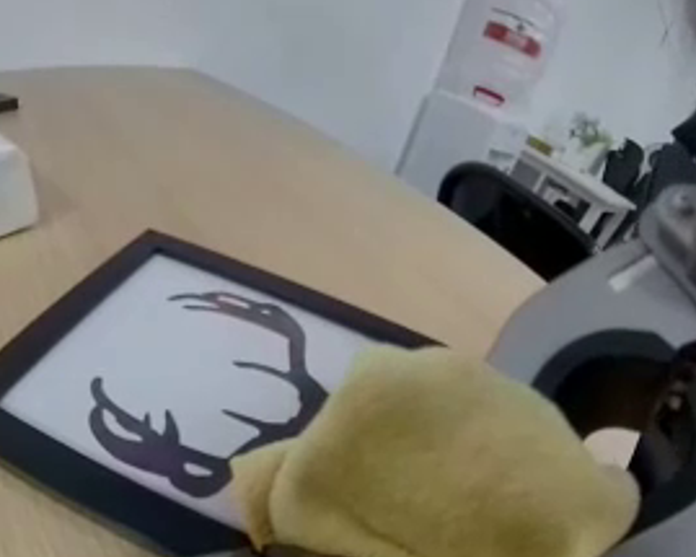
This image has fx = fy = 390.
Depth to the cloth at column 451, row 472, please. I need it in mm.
72 mm, roughly.

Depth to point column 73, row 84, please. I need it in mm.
516 mm, roughly.

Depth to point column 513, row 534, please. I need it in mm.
65 mm, roughly.

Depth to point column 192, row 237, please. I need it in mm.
240 mm, roughly.

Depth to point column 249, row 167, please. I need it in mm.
375 mm, roughly.

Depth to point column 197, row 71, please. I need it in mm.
809 mm, roughly.

